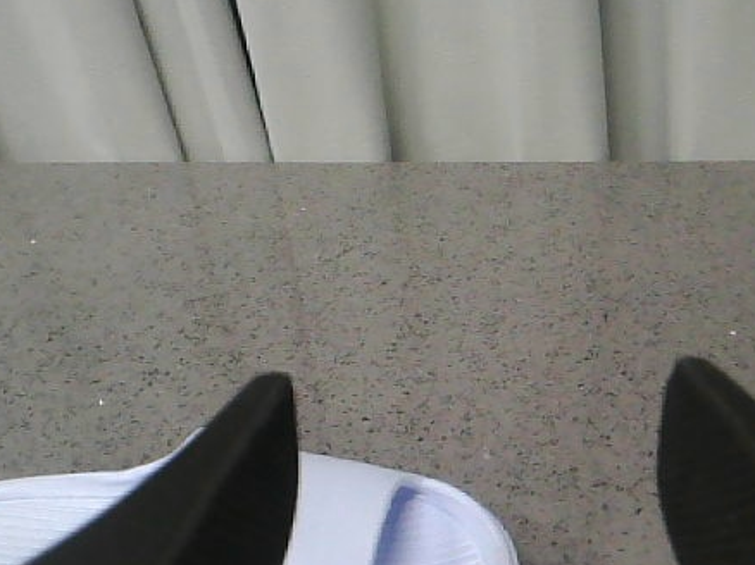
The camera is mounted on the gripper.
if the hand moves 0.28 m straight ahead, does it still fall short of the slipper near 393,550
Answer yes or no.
no
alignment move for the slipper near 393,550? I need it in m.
Translate 0.031 m to the left and 0.159 m down.
